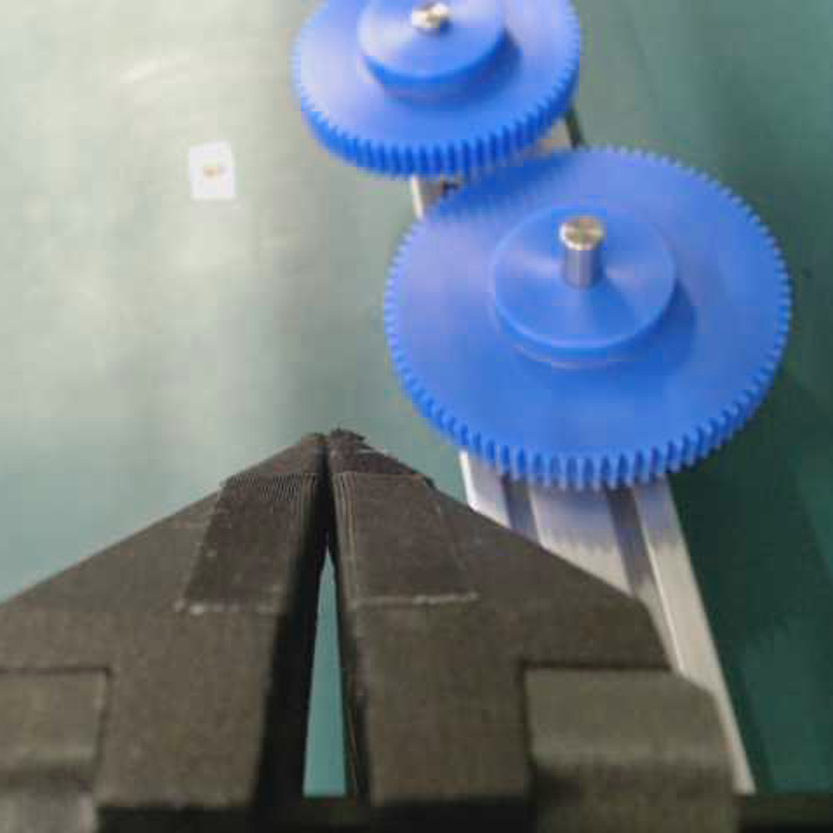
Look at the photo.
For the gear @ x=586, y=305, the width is 12 centimetres.
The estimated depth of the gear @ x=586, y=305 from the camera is 33 centimetres.
